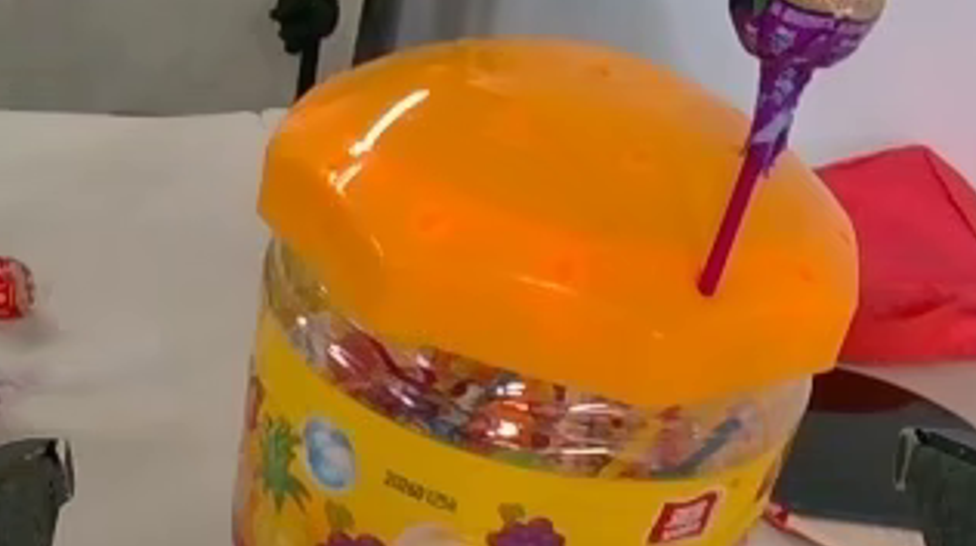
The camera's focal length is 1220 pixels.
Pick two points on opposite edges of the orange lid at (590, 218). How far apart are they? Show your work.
Actual size ≈ 13.8 cm
Edges: (275, 134), (854, 289)
Size in the image = √((854 - 275)² + (289 - 134)²) = 599 px
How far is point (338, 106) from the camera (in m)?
0.287
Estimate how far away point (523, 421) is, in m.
0.260
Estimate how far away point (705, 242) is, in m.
0.253
